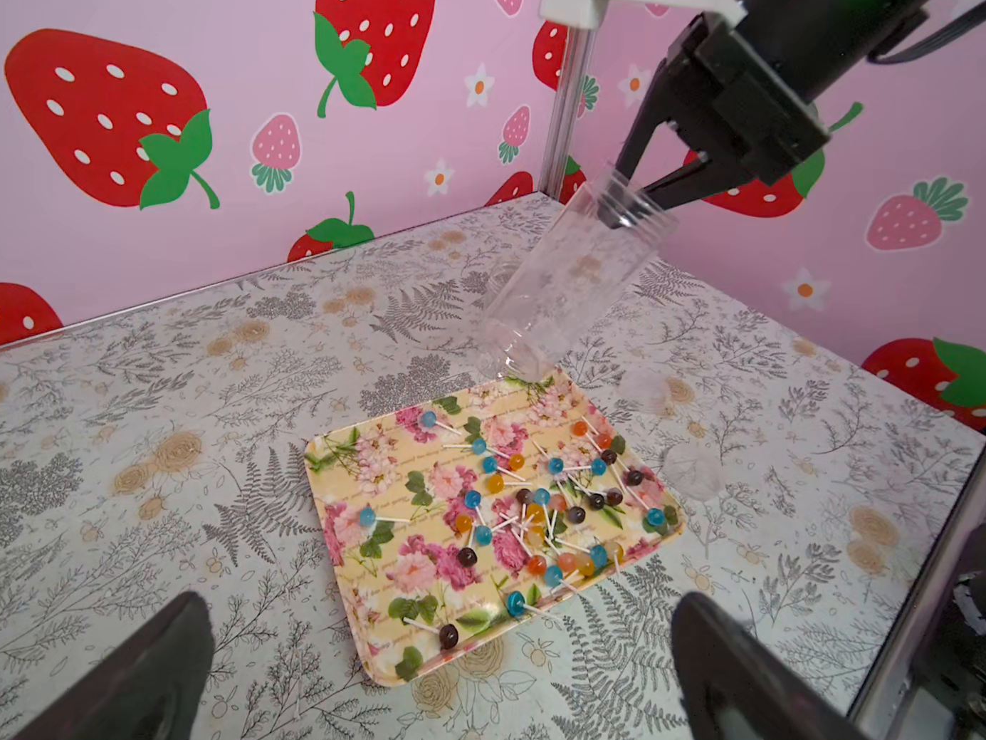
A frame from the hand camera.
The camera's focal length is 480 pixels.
The physical width of the floral tray comes out to 8 in.
Tip to tip, the floral tray measures about 11 in.
The candies at (547, 509) lie at a distance from the floral tray at (371, 464) of about 6 in.
